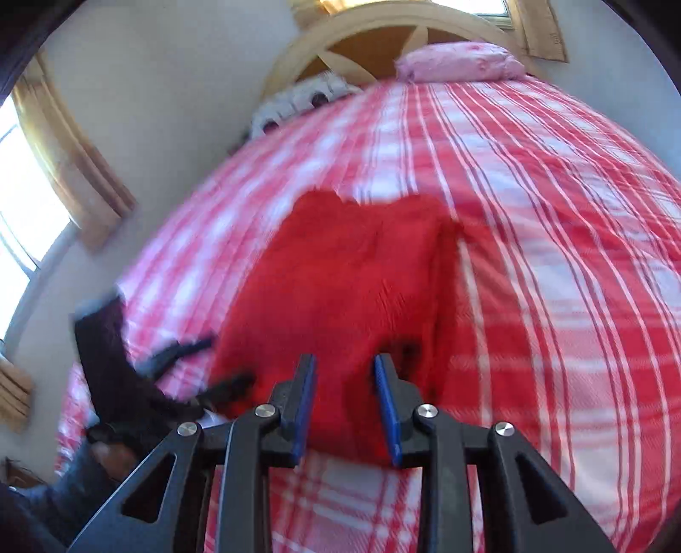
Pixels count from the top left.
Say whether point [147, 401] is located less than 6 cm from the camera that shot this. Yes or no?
no
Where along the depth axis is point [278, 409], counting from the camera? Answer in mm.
It's roughly 77 mm from the lens.
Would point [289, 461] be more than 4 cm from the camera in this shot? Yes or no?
yes
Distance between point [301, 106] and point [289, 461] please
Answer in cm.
Just about 136.7 cm.
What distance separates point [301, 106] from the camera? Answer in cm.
Approximately 102.7 cm.
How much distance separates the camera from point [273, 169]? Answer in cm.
The camera is 62.0 cm from point [273, 169].
